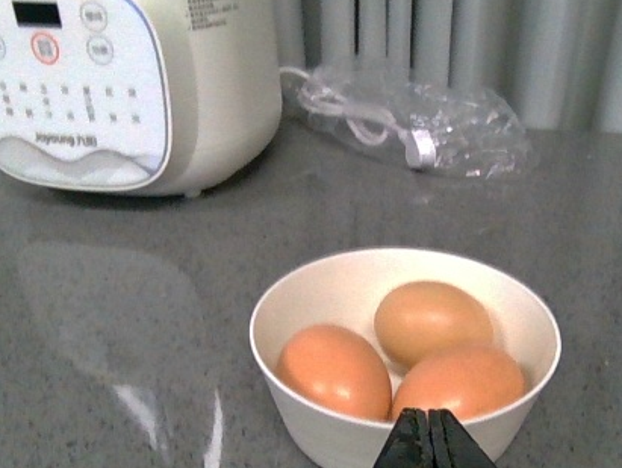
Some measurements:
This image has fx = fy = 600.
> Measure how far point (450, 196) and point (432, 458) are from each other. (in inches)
16 inches
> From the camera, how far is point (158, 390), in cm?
27 centimeters
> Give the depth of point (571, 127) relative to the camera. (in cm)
64 centimeters
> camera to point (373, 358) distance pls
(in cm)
22 centimeters
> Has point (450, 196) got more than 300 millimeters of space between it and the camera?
yes
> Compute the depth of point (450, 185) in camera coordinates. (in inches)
19 inches
